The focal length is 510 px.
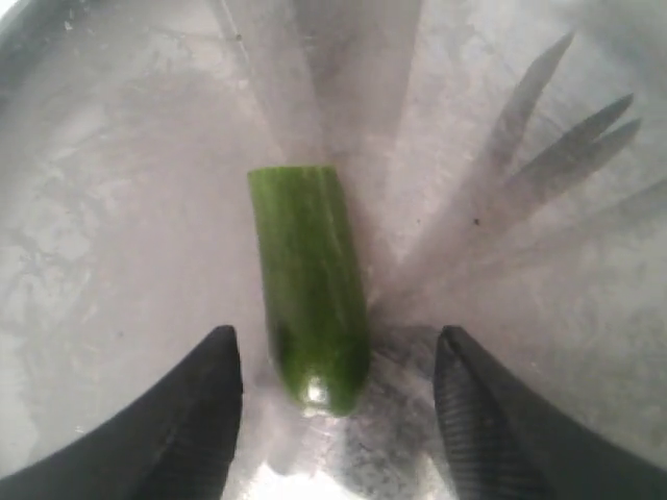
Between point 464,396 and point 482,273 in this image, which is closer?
point 464,396

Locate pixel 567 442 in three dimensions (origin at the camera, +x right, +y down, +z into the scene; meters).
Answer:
(0.033, 0.030, 0.072)

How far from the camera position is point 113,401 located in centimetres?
14.7

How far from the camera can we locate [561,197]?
142 mm

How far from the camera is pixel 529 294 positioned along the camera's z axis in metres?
0.139

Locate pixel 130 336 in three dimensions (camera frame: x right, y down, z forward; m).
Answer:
(-0.059, 0.032, 0.150)

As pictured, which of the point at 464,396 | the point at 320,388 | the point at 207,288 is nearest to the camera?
the point at 464,396

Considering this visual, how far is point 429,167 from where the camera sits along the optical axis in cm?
14.8

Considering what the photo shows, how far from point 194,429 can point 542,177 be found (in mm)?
111

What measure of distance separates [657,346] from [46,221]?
0.572ft

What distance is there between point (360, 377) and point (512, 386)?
46mm

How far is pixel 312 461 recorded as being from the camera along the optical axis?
138 millimetres

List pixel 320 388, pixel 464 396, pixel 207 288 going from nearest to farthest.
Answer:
pixel 464 396 < pixel 320 388 < pixel 207 288

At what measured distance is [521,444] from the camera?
72mm

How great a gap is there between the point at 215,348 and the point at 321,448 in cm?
5.5

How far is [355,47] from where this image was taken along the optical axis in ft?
0.513

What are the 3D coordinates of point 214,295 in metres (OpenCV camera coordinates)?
(-0.034, 0.020, 0.150)

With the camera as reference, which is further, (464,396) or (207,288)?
(207,288)

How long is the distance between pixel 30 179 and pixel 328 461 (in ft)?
0.395

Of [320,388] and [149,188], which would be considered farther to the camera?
[149,188]

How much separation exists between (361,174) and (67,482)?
0.108 m

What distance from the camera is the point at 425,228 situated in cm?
14.5

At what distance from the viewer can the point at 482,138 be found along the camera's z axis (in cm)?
14.7
